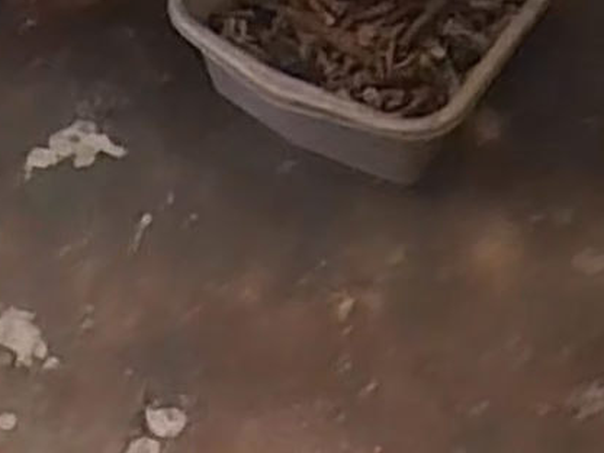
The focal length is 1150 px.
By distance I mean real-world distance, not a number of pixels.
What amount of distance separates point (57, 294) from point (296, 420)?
0.223 m

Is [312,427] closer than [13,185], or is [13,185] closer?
[312,427]

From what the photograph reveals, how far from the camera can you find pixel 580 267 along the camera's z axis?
35.99 inches

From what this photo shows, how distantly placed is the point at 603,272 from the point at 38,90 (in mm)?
508

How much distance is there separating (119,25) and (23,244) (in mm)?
233

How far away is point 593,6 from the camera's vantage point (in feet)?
3.392

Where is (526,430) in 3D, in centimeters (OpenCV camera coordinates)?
(16.5, 15.0, 84.2)

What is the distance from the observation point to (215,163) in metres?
0.972

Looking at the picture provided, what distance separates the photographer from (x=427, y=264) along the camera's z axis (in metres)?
0.919

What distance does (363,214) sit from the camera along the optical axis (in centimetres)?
94.4

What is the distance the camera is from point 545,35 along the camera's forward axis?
1.014m

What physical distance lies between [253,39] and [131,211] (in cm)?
17.3

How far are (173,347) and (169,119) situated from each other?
0.716 ft

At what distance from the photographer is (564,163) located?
959 millimetres

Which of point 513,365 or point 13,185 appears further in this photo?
point 13,185

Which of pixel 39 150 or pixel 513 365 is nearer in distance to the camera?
pixel 513 365

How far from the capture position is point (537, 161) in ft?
3.147

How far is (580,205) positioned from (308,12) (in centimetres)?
27.5

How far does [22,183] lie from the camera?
97.5cm

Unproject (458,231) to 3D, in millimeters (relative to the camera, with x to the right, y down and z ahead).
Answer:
(127, 4, 933)

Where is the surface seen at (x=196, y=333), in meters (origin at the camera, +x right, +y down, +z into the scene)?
(-0.082, 0.083, 0.890)
